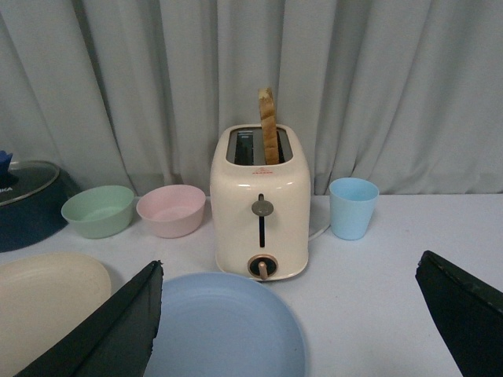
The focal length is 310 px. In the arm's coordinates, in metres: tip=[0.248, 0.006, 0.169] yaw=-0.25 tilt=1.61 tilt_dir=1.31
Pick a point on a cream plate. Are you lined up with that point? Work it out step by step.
Cream plate: at (51, 290)
Spot straight below the gripper: below the image
Gap right in the image ≈ -0.292 m
Gap up in the image ≈ 0.238 m
Image right, in the arm's axes = (cos(yaw), sin(yaw)) = (cos(-0.25), sin(-0.25)) = (0.969, -0.247)
Image up, in the arm's axes = (-sin(yaw), cos(yaw)) = (0.247, 0.969)
Move = gap right × image right + gap up × image up = -0.292 × (0.969, -0.247) + 0.238 × (0.247, 0.969) = (-0.224, 0.303) m
Target = tip + move = (0.248, 0.006) + (-0.224, 0.303) = (0.024, 0.309) m
Length of the move = √((-0.224)² + 0.303²) = 0.377 m
Lined up (within 0.02 m)? 0.377 ≥ 0.02, so no
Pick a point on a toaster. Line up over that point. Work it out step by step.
Toaster: at (261, 200)
Spot straight below the gripper: below the image
Gap right in the image ≈ 0.000 m
Gap up in the image ≈ 0.235 m
Image right, in the arm's axes = (cos(yaw), sin(yaw)) = (cos(-0.25), sin(-0.25)) = (0.969, -0.247)
Image up, in the arm's axes = (-sin(yaw), cos(yaw)) = (0.247, 0.969)
Move = gap right × image right + gap up × image up = 0.000 × (0.969, -0.247) + 0.235 × (0.247, 0.969) = (0.058, 0.228) m
Target = tip + move = (0.248, 0.006) + (0.058, 0.228) = (0.306, 0.234) m
Length of the move = √(0.058² + 0.228²) = 0.235 m
Lined up to begin with (within 0.02 m)? 0.235 ≥ 0.02, so no
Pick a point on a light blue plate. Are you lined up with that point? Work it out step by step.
Light blue plate: at (225, 325)
Spot straight below the gripper: below the image
Gap right in the image ≈ -0.046 m
Gap up in the image ≈ 0.181 m
Image right, in the arm's axes = (cos(yaw), sin(yaw)) = (cos(-0.25), sin(-0.25)) = (0.969, -0.247)
Image up, in the arm's axes = (-sin(yaw), cos(yaw)) = (0.247, 0.969)
Move = gap right × image right + gap up × image up = -0.046 × (0.969, -0.247) + 0.181 × (0.247, 0.969) = (0.000, 0.187) m
Target = tip + move = (0.248, 0.006) + (0.000, 0.187) = (0.248, 0.193) m
Length of the move = √(0.000² + 0.187²) = 0.187 m
Lined up (within 0.02 m)? 0.187 ≥ 0.02, so no
